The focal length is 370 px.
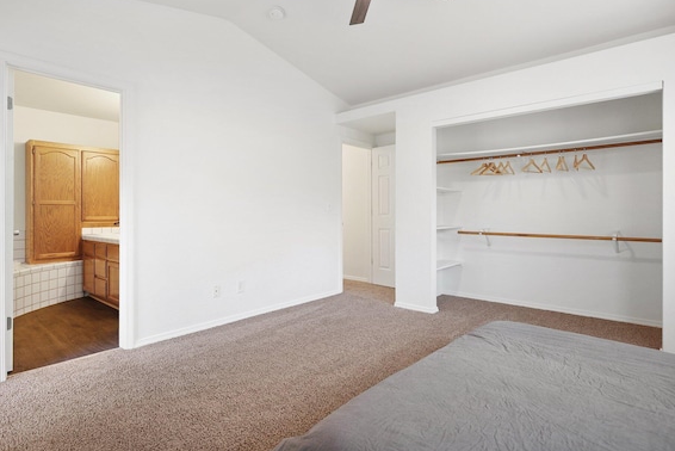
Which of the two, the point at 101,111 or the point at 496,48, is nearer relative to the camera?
the point at 496,48

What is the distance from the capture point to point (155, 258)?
10.3 feet

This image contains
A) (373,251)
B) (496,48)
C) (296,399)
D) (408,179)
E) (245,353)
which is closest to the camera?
(296,399)

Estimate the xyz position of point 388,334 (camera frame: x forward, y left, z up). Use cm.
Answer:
(341, -45, -99)

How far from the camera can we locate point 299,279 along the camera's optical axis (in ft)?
14.7

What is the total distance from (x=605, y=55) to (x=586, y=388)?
2955 millimetres

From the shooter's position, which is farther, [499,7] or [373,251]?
[373,251]

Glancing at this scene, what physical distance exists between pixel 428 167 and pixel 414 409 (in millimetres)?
3246

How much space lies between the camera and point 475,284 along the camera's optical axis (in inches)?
191

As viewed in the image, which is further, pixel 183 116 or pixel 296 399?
pixel 183 116

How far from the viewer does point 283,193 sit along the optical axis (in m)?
4.26

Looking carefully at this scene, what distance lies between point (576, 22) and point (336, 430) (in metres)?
3.56

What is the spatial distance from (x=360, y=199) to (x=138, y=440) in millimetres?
4607

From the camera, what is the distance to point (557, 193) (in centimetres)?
420

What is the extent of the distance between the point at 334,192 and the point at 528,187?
2.32m

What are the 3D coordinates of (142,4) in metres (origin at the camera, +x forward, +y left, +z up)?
(3.00, 1.62, 1.84)

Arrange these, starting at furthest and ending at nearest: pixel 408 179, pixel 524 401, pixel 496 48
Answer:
pixel 408 179 → pixel 496 48 → pixel 524 401

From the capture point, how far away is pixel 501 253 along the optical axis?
15.2 ft

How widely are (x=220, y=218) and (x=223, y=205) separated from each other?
136 mm

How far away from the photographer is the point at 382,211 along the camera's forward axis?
18.5ft

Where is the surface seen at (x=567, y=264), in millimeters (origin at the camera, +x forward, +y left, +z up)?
(4184, -2502, -421)

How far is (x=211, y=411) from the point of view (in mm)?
2083

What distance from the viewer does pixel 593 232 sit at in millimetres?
4008
